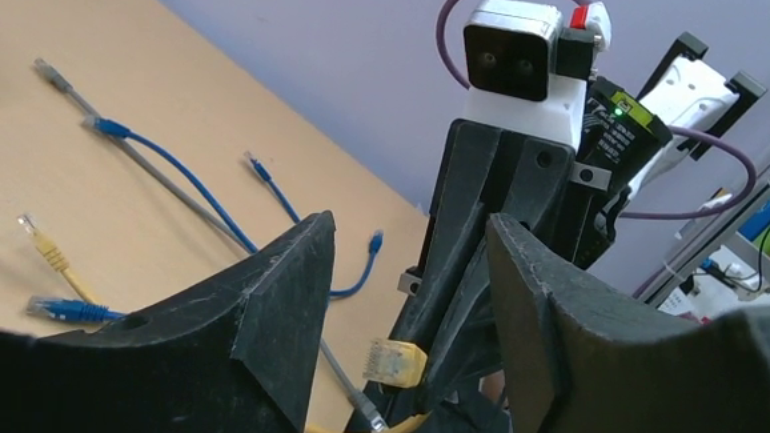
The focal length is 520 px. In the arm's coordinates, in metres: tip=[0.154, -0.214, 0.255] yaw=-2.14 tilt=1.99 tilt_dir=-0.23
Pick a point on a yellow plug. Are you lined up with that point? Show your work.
Yellow plug: pixel (394, 363)
Where the gripper would land, going straight down: below the picture
Offset right in the picture ≈ 0.029 m
Offset up in the picture ≈ 0.007 m
Picture right, in the arm's axes = (cos(yaw), sin(yaw)) = (cos(-2.14), sin(-2.14)) = (-0.539, -0.842)
Picture up, in the arm's axes = (-sin(yaw), cos(yaw)) = (0.842, -0.539)
Move = offset right * picture right + offset up * picture up = 0.029 * (-0.539, -0.842) + 0.007 * (0.842, -0.539) = (-0.010, -0.028) m
Target = tip + move = (0.154, -0.214) + (-0.010, -0.028) = (0.144, -0.242) m
Length of the move = sqrt((-0.010)^2 + (-0.028)^2) = 0.030 m
Lined up (within 0.02 m)? 0.030 >= 0.02, so no
